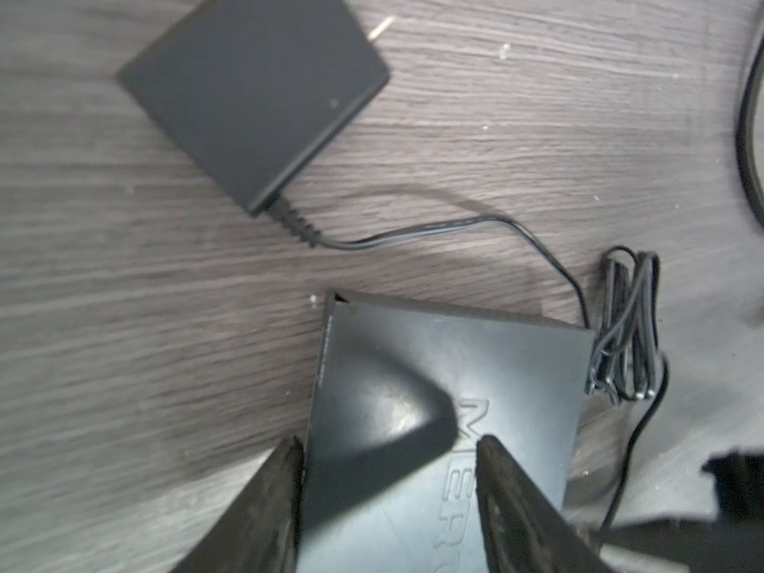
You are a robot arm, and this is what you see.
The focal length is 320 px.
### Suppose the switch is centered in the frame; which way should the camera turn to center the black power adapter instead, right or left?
Left

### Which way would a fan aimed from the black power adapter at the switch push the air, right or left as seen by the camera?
Right

